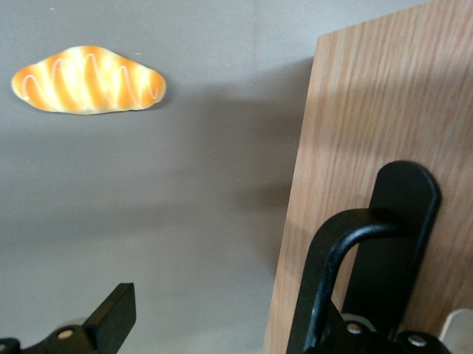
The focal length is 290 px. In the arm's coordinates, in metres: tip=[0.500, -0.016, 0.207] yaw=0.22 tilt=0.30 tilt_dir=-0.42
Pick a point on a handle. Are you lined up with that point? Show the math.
Handle: pixel (332, 272)
Going straight down, the gripper lands at: (187, 170)
Gap right in the image ≈ 0.040 m
Gap up in the image ≈ 0.029 m (measured parallel to the ground, though from here the point appears below the landing spot)
Image right, in the arm's axes = (cos(yaw), sin(yaw)) = (cos(0.22), sin(0.22)) = (0.976, 0.218)
Image up, in the arm's axes = (-sin(yaw), cos(yaw)) = (-0.218, 0.976)
Move = gap right × image right + gap up × image up = 0.040 × (0.976, 0.218) + 0.029 × (-0.218, 0.976) = (0.033, 0.037) m
New position = tip + move = (0.500, -0.016) + (0.033, 0.037) = (0.533, 0.021) m
Distance to move = √(0.033² + 0.037²) = 0.050 m
Lined up (within 0.02 m)? 0.050 ≥ 0.02, so no
